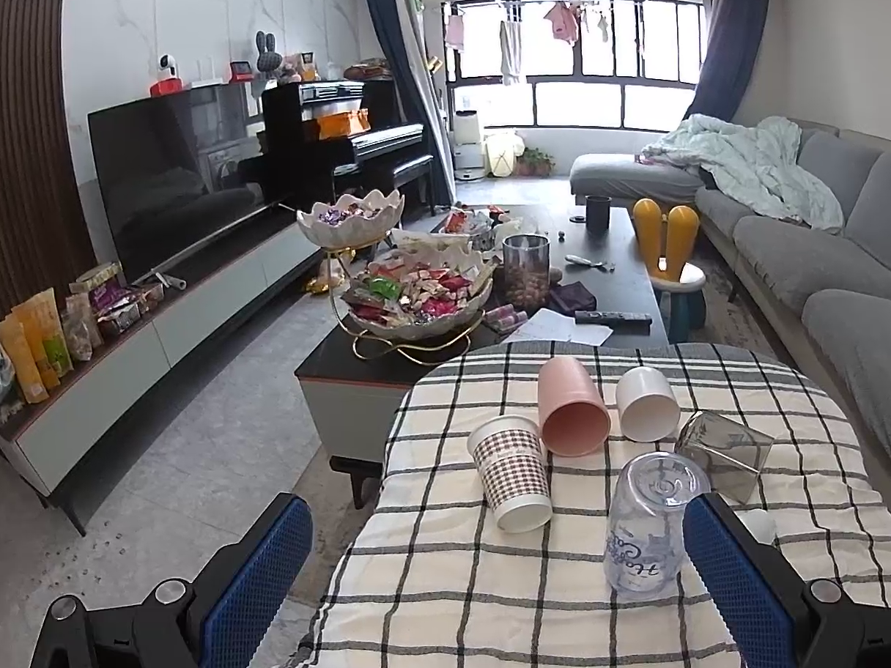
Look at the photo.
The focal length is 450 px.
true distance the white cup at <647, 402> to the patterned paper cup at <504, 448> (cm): 16.2
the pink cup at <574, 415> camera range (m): 0.462
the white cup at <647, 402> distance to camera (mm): 450
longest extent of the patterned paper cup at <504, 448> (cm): 10.9
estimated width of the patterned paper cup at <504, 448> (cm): 5.9
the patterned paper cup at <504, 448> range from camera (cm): 39.9
